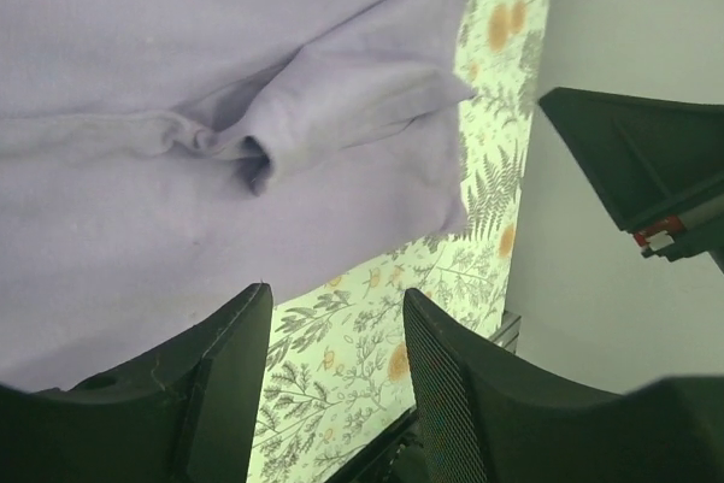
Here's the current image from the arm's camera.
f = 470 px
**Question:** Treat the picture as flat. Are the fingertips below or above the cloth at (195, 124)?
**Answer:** below

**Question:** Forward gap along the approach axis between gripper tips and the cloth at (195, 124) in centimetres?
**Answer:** approx. 8.2 cm

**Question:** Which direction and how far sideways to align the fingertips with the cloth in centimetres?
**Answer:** left by 5.9 cm

